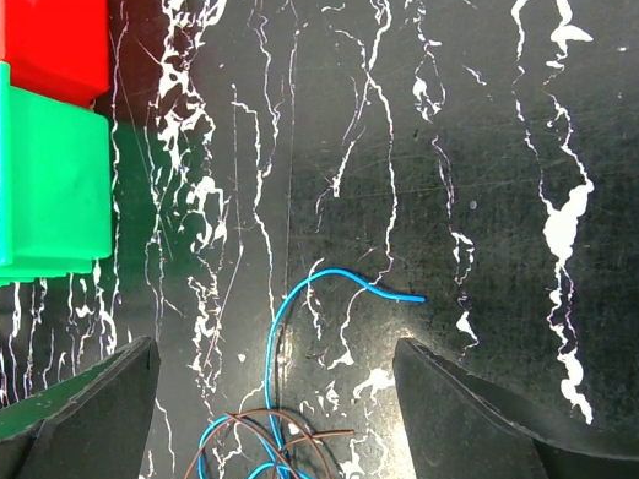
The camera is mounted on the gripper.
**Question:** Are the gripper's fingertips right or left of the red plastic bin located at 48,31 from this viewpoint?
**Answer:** right

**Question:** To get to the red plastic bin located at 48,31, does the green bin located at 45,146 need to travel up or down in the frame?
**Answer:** up

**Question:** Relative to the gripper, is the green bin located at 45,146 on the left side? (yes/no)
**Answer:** yes

